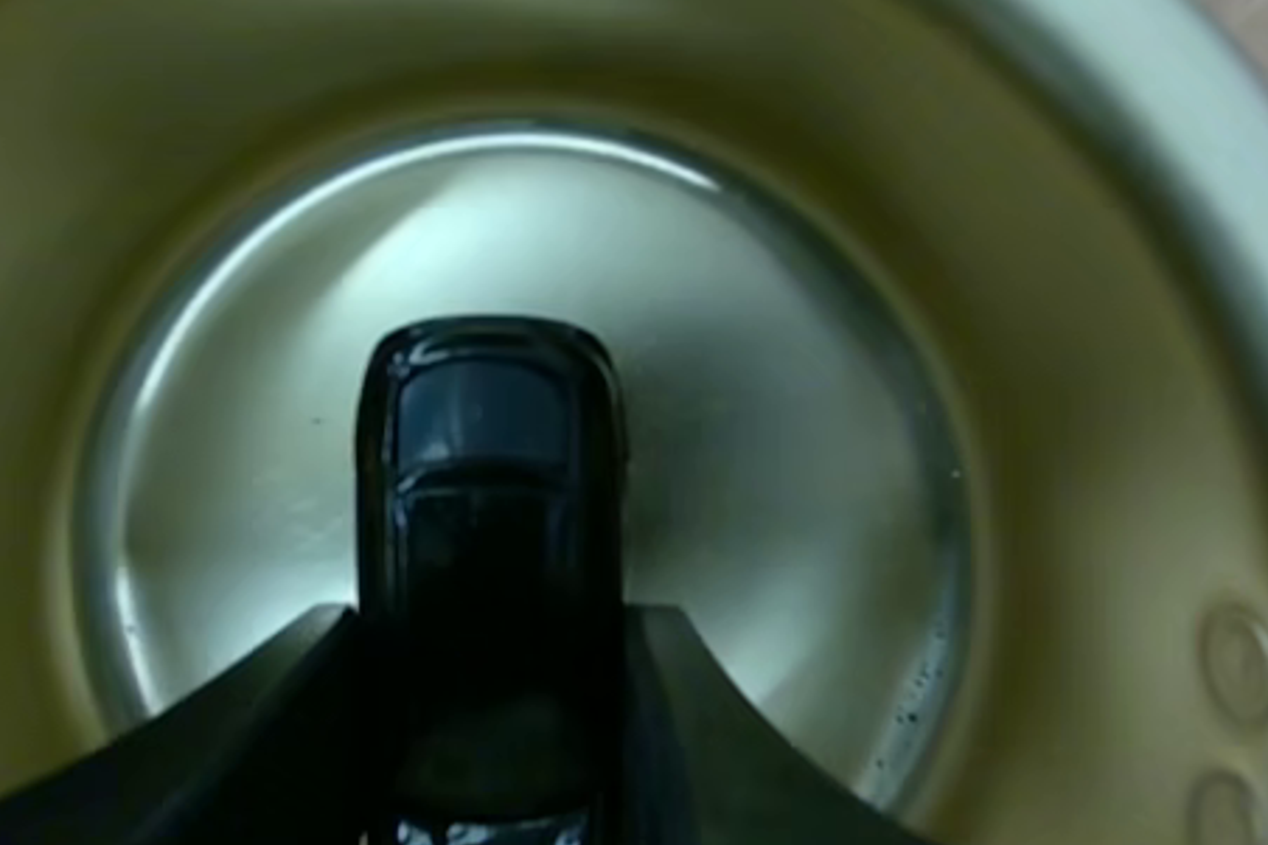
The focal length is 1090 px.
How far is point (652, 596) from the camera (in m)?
0.151
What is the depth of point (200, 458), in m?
0.154
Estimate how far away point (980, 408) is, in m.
0.136
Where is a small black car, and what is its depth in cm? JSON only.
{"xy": [489, 425], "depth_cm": 10.9}
